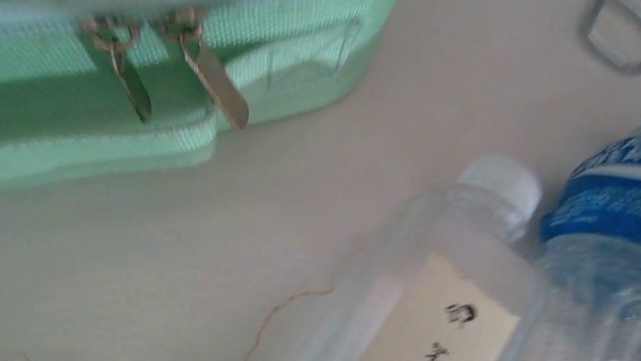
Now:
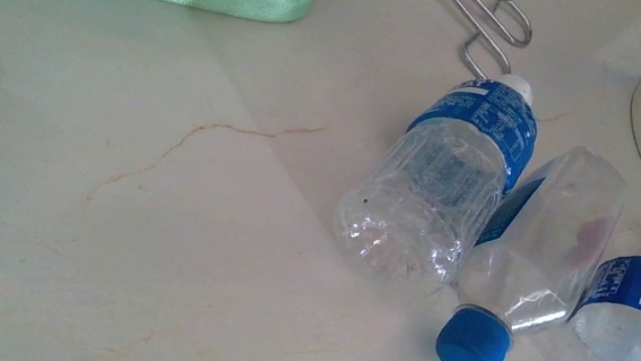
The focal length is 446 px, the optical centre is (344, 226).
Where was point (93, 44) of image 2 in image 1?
[119, 244]
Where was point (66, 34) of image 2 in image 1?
[85, 243]
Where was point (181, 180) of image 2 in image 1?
out of view
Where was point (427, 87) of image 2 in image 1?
[547, 115]
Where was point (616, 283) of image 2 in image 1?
out of view
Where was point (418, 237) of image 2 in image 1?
out of view
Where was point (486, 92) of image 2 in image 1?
out of view
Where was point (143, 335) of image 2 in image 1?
out of view
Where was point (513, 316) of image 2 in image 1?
out of view
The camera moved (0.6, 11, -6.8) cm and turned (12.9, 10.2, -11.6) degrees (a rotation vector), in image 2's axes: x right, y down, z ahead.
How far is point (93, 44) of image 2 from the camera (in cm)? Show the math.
Same point in image 1: (119, 244)
Lens distortion: small
Corrected for the turn = (119, 244) rotated by (-12.9, -10.2, 11.6) degrees = (-9, 293)
Disparity in y = 293 - 44 = 249 px
Pixels from centre = 293 - 226 = 67 px
Depth = (focal length * move down - pixels from centre * move ahead) / disparity = (446 * 11 - 67 * (-6.8)) / 249 = (4906 - (-455.6)) / 249 = 5361.6 / 249 = 21.5 cm
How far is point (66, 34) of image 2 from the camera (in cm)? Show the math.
Same point in image 1: (85, 243)
Lens distortion: small
Corrected for the turn = (85, 243) rotated by (-12.9, -10.2, 11.6) degrees = (-51, 284)
Disparity in y = 284 - 34 = 250 px
Pixels from centre = 284 - 226 = 58 px
Depth = (focal length * move down - pixels from centre * move ahead) / disparity = (446 * 11 - 58 * (-6.8)) / 250 = (4906 - (-394.4)) / 250 = 5300.4 / 250 = 21.2 cm
